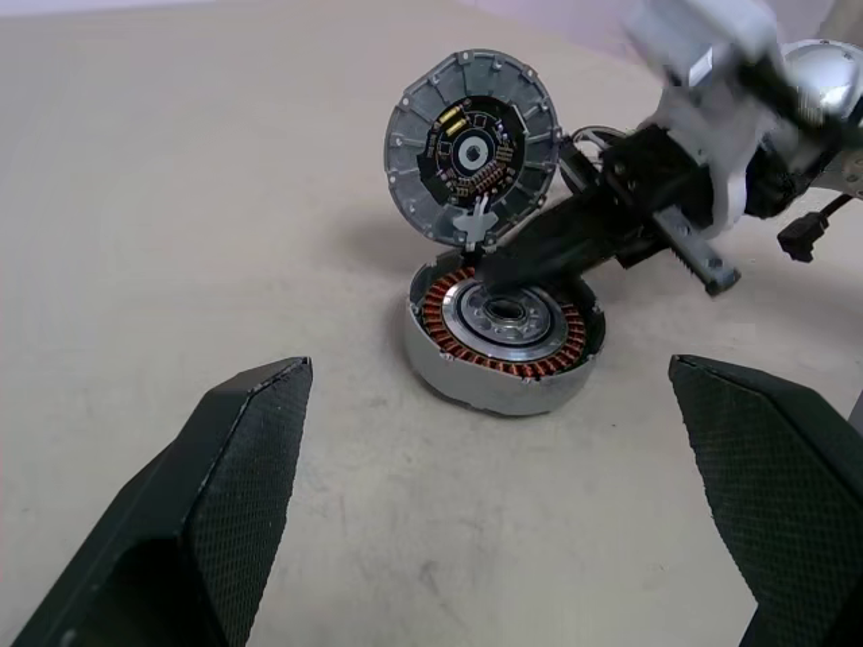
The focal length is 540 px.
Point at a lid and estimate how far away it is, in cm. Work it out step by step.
Position in the image: (475, 135)
Endpoints: (398, 206), (546, 91)
Apparent size = √((546 − 398)² + (206 − 91)²) = 187 px
Real size ≈ 7.5 cm
Distance = focal length × real size ÷ apparent size = 540 × 7.5 ÷ 187 = 21.7 cm
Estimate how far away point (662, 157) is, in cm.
20.9
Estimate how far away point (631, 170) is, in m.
0.212
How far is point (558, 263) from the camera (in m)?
0.213
